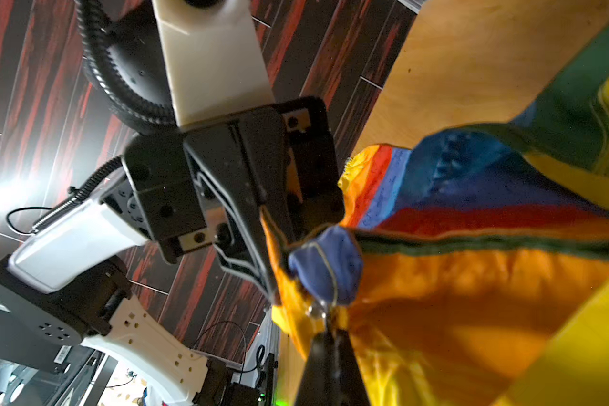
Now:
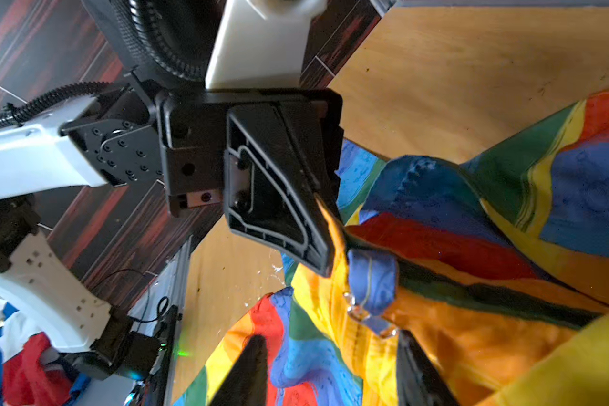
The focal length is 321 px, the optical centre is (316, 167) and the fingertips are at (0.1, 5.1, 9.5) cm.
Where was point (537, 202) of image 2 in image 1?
out of view
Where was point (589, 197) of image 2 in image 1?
out of view
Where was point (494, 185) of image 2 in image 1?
[560, 130]
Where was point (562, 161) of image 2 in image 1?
out of view
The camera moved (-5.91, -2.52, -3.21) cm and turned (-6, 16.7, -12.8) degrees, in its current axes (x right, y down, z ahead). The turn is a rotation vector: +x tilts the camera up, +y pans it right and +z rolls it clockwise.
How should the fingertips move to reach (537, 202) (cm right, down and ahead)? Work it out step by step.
In image 1: out of view, so can't triangulate
Depth: about 23.4 cm
Right of the camera: about 16.1 cm
Down from the camera: about 2.4 cm
Offset = (right, down, depth) - fingertips = (16.1, 2.4, 23.4) - (0.1, 5.1, 9.5) = (16.0, -2.7, 13.9) cm
Between the fingers? no
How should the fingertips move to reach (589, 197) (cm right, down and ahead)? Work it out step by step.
In image 1: out of view, so can't triangulate
Depth: about 20.9 cm
Right of the camera: about 17.8 cm
Down from the camera: about 1.8 cm
Offset = (right, down, depth) - fingertips = (17.8, 1.8, 20.9) - (0.1, 5.1, 9.5) = (17.7, -3.3, 11.4) cm
Between the fingers? no
